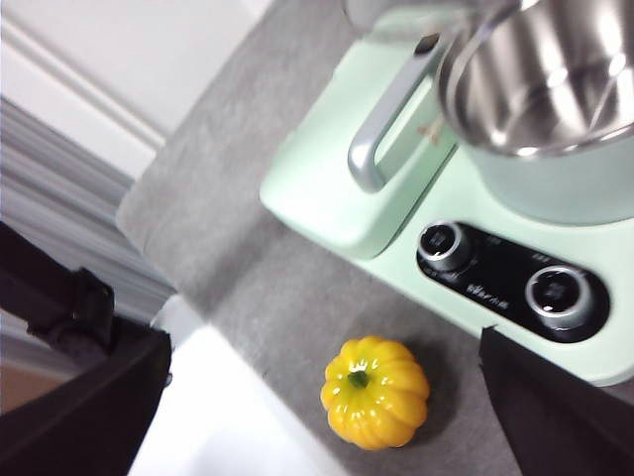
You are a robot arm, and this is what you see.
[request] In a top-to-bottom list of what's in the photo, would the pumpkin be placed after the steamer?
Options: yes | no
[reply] yes
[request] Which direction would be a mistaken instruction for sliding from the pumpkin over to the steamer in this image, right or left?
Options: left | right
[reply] left
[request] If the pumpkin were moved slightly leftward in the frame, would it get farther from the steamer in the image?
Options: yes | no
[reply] yes
